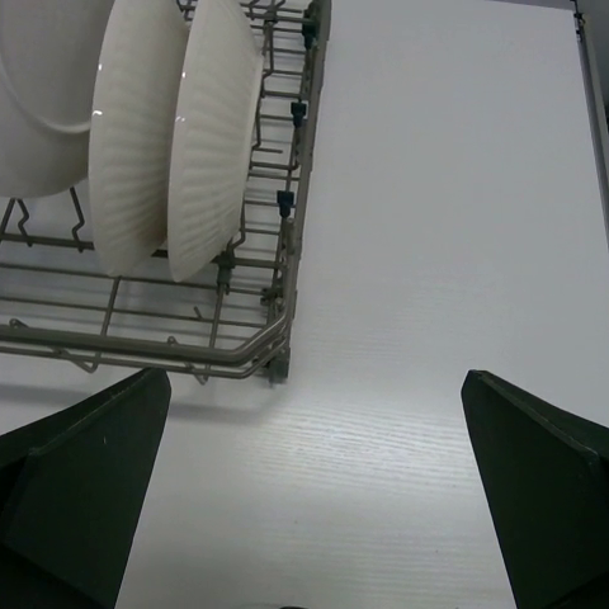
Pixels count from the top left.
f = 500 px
the dish rack near (4, 278) L/R of the gripper:
left
the plate near (222, 76) side-to-side offset from the jaws:
left 1.9 inches
jaw tips to the dish rack near (4, 278) forward along the approach axis:
8.9 inches
range to the plate near (222, 76):
10.6 inches
